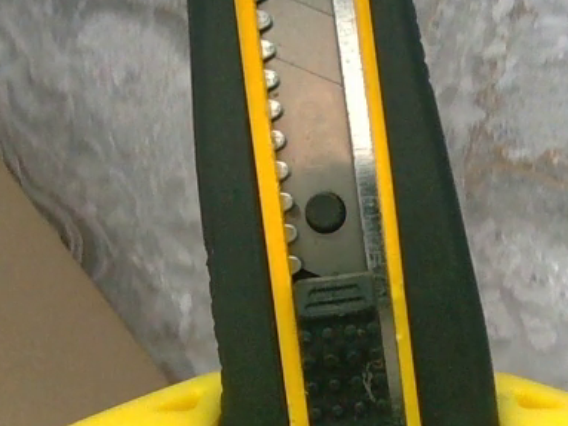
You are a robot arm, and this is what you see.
| farther from lens, point (15, 74) or point (25, 235) | point (15, 74) |
| point (61, 270) vs point (389, 198) nearer | point (389, 198) |
| closest to lens, point (522, 264) or point (467, 254) | point (467, 254) |
| estimated depth of point (166, 307) (m) | 0.27 |
| 3D distance between point (25, 235) and point (61, 270) (m) | 0.02 |
